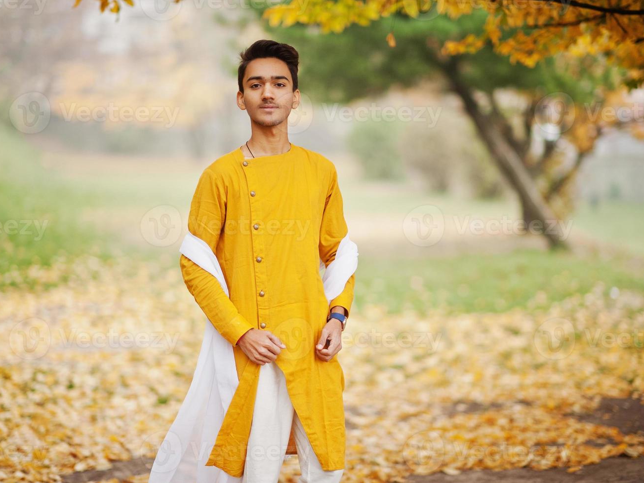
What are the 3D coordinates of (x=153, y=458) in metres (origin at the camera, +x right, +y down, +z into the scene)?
(-1.03, 1.32, 3.89)

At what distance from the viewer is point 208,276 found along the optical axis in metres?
2.24

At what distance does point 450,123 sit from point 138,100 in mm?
8207

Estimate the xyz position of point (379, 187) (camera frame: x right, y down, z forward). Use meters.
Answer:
(1.87, -1.76, 20.66)

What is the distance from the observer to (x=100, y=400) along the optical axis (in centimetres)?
496

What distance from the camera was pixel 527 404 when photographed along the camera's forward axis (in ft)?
16.3

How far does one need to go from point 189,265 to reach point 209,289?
0.37ft

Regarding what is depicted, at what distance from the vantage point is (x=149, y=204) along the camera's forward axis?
14071mm

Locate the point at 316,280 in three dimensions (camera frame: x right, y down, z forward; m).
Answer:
(-0.02, 0.14, 2.35)

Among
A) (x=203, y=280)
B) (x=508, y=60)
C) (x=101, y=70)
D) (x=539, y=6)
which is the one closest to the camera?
(x=203, y=280)

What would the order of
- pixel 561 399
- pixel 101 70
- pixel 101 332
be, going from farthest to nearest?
pixel 101 70
pixel 101 332
pixel 561 399

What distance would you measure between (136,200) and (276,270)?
12390 millimetres

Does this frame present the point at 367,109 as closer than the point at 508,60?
No

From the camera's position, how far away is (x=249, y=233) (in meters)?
2.27

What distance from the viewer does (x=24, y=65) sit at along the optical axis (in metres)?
14.2

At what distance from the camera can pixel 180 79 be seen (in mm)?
17204

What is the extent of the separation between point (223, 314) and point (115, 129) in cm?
1673

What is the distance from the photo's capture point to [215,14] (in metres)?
9.88

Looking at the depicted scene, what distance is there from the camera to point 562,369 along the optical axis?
5.88 metres

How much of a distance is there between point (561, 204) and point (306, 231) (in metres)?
10.4

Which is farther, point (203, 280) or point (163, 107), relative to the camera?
point (163, 107)

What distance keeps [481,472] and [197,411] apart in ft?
6.56

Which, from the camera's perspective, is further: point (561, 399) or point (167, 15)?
point (167, 15)
